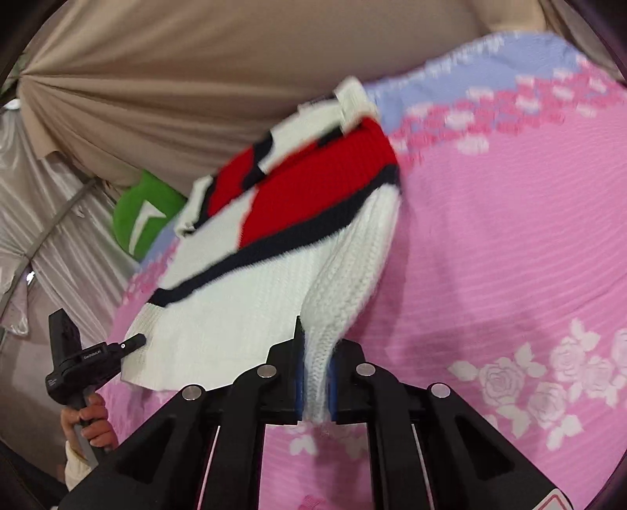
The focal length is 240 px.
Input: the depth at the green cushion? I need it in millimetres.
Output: 747
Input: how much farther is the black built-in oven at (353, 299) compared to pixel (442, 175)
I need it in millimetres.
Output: no black built-in oven in this image
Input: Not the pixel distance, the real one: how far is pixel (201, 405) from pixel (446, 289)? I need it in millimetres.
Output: 135
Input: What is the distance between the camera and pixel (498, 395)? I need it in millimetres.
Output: 75
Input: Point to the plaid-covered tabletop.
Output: no plaid-covered tabletop visible
